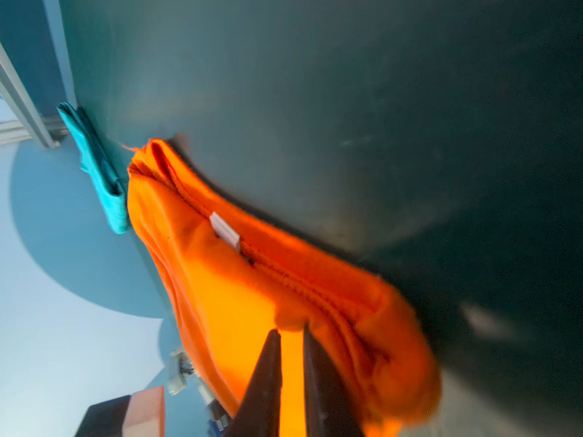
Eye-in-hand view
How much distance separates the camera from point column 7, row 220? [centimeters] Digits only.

53.6

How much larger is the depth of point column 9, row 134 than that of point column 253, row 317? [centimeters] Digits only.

41.7

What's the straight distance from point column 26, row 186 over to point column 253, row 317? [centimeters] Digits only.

75.3

